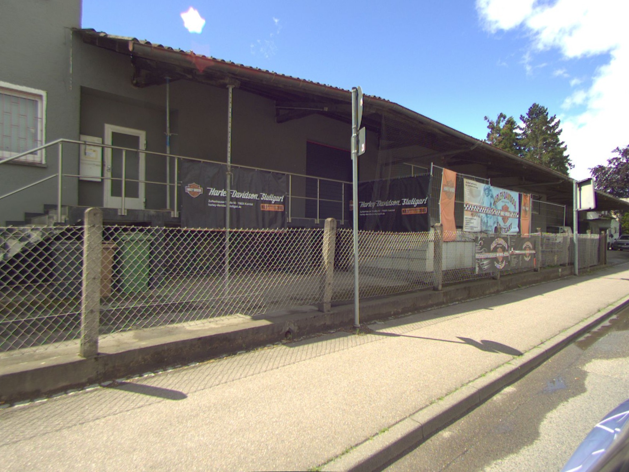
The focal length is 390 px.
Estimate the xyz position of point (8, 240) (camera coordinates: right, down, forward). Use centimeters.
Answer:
(-466, 6, 571)

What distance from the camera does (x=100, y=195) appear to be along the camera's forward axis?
28.1 ft

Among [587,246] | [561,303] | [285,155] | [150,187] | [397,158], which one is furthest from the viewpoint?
[587,246]

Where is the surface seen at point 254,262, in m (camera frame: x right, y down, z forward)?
(-1.69, 0.70, 10.94)

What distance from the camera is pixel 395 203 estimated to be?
10.1m

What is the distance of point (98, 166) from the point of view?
8400 millimetres

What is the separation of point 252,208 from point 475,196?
639 centimetres

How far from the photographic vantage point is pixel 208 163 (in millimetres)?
8061

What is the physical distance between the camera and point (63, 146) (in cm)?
762

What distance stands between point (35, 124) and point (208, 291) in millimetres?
4715

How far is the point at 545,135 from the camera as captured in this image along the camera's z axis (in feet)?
202

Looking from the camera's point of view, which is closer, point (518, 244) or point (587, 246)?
point (518, 244)

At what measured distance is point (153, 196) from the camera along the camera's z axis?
370 inches

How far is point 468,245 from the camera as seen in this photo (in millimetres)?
10989

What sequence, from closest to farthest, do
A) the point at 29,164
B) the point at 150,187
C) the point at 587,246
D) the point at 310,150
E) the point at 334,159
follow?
the point at 29,164 → the point at 150,187 → the point at 310,150 → the point at 334,159 → the point at 587,246

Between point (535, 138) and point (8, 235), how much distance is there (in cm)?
7197

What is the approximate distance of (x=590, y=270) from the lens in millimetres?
15802

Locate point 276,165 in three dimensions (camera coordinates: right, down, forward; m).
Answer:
(-1.14, -2.01, 11.43)

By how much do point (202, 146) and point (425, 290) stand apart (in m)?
6.31

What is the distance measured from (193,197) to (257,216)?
161 cm

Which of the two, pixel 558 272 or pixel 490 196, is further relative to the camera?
pixel 558 272

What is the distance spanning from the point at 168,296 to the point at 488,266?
6.91m
